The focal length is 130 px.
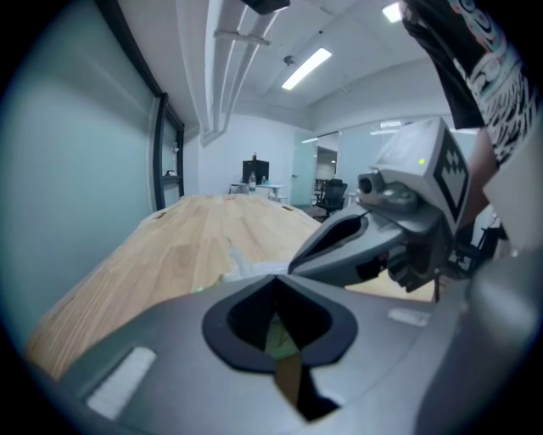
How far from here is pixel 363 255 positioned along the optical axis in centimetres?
7.4

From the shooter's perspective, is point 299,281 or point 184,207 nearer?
point 299,281

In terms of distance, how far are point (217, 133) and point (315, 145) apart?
9.993 feet

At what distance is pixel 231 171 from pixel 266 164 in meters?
1.006

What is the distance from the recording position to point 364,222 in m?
0.101

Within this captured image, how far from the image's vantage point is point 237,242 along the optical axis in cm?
33.5

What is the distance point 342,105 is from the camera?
2.661m

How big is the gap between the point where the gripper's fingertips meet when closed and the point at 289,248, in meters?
0.216

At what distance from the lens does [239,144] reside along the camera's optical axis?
2.964m

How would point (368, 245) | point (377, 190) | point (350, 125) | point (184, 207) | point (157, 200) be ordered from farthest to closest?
point (350, 125), point (157, 200), point (184, 207), point (377, 190), point (368, 245)

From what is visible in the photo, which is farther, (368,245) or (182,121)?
(182,121)

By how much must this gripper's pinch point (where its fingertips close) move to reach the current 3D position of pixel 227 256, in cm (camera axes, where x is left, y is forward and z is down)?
(11.2, 16.2, 4.5)

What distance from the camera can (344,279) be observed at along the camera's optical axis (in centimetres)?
8.5

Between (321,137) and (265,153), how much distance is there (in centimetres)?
213.1

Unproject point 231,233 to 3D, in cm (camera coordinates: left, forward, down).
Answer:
(13.5, 39.0, 6.5)

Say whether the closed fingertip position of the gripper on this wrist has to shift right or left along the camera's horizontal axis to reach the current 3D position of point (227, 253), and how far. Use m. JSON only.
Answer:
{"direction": "left", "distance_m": 0.115}

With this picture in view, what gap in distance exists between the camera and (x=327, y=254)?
0.098m

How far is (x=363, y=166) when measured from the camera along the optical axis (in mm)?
2573

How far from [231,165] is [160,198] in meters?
2.251

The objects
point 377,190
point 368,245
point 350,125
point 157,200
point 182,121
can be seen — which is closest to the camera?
point 368,245

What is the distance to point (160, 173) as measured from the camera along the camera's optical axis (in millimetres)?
979

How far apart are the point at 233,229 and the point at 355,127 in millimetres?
3780

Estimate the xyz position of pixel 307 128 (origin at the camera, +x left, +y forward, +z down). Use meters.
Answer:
(-1.084, 3.672, -2.728)

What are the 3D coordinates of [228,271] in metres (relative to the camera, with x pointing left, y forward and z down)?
(0.086, 0.223, 0.111)

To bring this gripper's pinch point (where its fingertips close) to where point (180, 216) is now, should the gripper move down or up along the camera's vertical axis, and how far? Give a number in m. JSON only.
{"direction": "up", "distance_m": 0.037}

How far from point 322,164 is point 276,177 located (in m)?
1.857

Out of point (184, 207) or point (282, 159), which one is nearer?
point (184, 207)
